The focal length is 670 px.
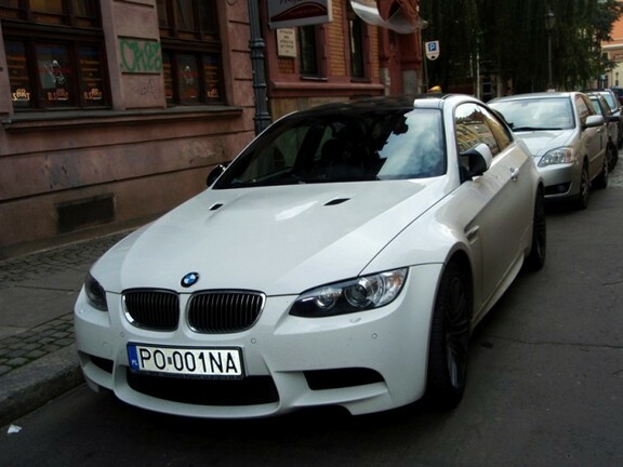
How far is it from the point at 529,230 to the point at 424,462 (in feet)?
10.1

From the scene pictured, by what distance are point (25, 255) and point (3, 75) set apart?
200cm

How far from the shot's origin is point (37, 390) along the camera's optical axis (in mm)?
3932

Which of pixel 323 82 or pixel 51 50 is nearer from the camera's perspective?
pixel 51 50

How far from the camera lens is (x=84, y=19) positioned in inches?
344

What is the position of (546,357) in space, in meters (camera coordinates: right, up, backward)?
(1.44, -0.76, -4.06)

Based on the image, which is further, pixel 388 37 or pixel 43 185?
pixel 388 37

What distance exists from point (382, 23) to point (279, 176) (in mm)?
11881

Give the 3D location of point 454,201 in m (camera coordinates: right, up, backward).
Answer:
(0.82, 0.18, -3.80)

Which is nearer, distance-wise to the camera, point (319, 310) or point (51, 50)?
point (319, 310)

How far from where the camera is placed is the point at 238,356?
2.84 metres

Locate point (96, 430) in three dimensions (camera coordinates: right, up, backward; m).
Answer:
(-1.13, -1.04, -3.52)

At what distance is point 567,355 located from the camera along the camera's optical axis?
407 cm

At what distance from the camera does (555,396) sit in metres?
3.51

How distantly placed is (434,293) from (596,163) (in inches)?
323

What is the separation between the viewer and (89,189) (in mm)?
8450

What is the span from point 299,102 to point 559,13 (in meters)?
16.1

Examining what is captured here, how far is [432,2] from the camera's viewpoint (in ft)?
75.7

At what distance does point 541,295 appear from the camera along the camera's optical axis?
17.4 ft

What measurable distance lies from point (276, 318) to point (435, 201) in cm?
129

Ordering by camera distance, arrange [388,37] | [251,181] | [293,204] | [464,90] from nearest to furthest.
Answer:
[293,204]
[251,181]
[388,37]
[464,90]

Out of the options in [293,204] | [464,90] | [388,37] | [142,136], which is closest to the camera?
[293,204]

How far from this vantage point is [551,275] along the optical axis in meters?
5.92
